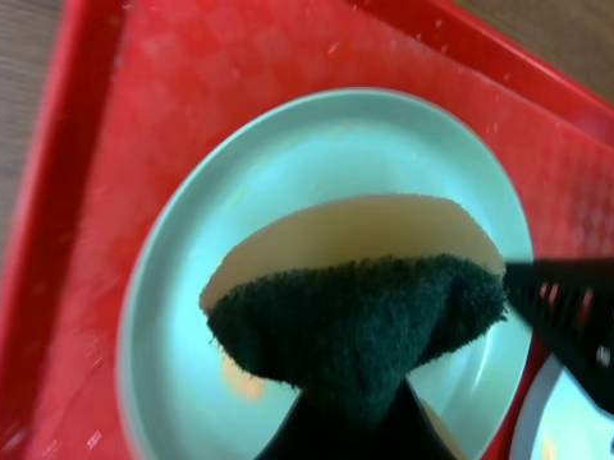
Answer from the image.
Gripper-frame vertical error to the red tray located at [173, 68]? Up by 6.0 cm.
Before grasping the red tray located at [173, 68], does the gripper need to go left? Yes.
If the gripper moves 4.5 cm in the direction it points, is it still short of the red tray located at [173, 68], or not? Yes.
